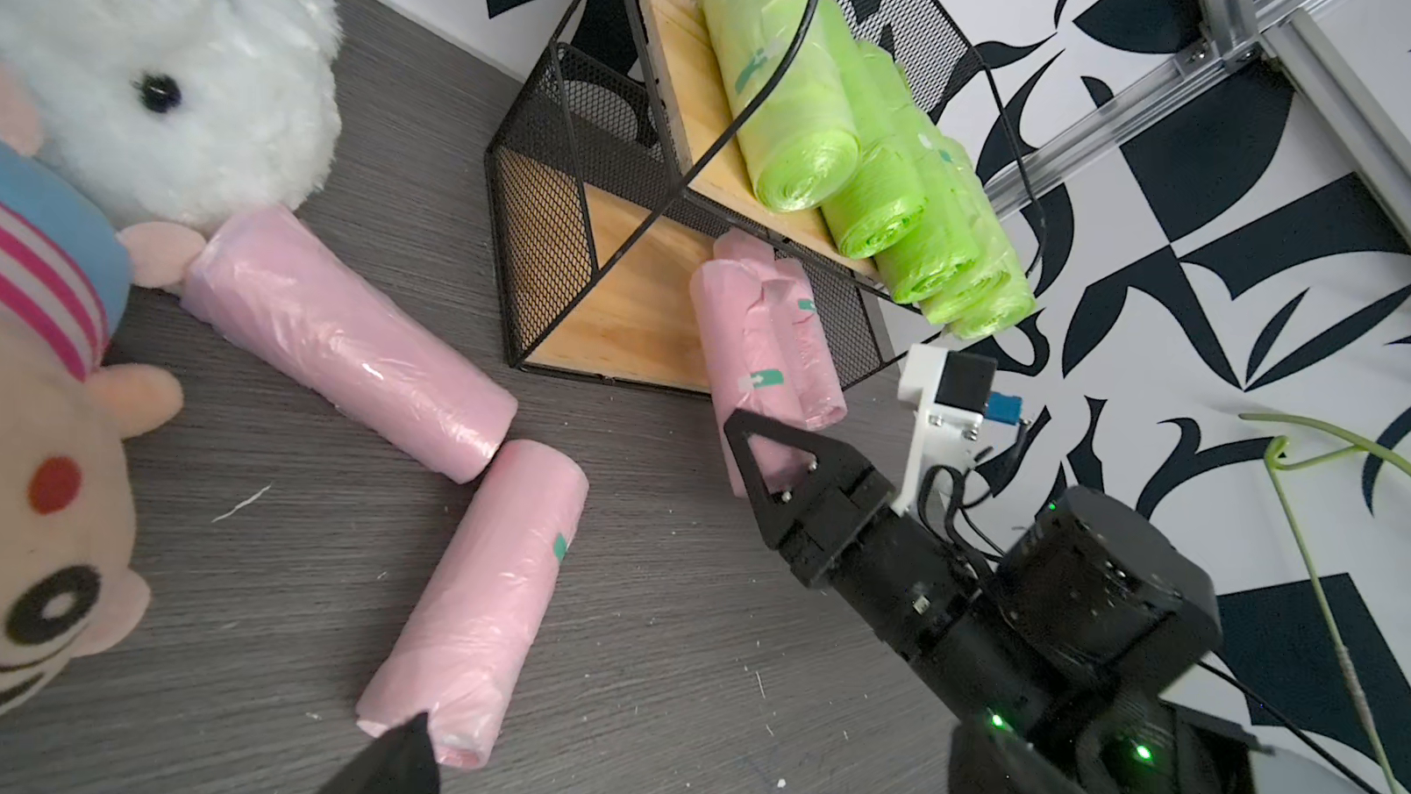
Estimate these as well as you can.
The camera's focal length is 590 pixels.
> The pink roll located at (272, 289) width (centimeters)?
4.9
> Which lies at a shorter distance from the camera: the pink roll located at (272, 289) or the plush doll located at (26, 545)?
plush doll
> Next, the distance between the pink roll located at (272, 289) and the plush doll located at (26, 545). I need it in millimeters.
123
